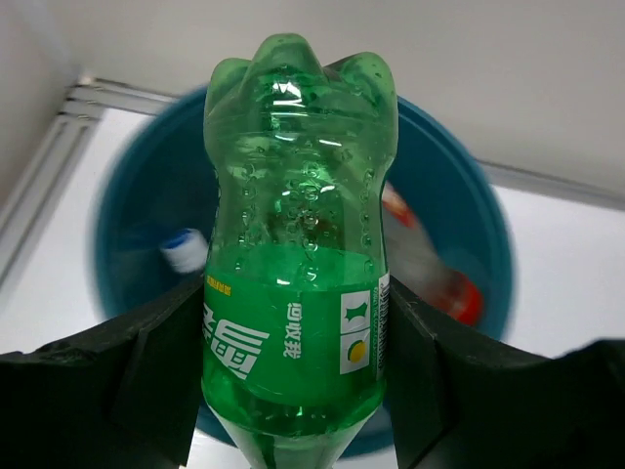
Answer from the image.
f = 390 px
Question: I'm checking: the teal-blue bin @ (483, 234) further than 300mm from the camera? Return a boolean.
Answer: False

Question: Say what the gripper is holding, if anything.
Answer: The gripper is holding a green plastic bottle.

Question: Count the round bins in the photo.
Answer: One

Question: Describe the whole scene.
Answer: A green plastic bottle with a green and white label is upside down in front of the camera, above a round teal-blue bin. The bin is blurry and has a few items inside, including something with a red end and something small and white with a blue part. It stands on a pale floor near light walls.

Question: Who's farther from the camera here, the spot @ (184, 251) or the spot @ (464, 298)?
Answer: The spot @ (184, 251) is more distant.

